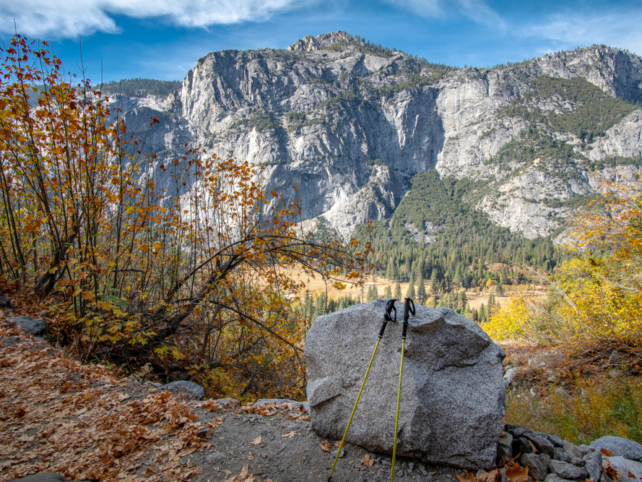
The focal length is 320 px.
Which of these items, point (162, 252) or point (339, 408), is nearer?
point (339, 408)

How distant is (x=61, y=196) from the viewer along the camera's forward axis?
653 cm

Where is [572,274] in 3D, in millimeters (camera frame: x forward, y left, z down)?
(17942, -14286, 1893)

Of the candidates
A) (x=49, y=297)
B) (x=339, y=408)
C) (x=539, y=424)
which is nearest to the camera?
(x=339, y=408)

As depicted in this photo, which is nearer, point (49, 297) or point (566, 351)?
point (49, 297)

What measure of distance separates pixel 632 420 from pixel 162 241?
30.8ft

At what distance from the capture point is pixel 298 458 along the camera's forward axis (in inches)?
143

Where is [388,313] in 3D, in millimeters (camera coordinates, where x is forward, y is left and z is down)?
(3776, -799, 857)

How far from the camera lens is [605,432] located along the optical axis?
520 cm

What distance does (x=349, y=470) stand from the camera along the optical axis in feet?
11.3

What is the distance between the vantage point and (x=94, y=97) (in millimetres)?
6859

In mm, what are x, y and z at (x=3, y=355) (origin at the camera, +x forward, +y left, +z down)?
(5197, 4916, 1785)

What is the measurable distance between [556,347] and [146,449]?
487 inches

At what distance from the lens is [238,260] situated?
7.89 meters

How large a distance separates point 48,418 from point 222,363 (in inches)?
184

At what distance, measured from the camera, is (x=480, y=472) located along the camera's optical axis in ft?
10.7

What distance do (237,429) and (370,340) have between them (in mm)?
2084

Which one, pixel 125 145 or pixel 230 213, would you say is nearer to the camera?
pixel 125 145

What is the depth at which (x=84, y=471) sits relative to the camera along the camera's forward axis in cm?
290

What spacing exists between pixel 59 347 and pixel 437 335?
6828 millimetres

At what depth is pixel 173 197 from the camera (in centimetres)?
808

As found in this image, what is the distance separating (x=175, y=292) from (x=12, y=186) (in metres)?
4.37

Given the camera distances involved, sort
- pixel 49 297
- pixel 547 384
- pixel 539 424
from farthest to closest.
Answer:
1. pixel 547 384
2. pixel 49 297
3. pixel 539 424
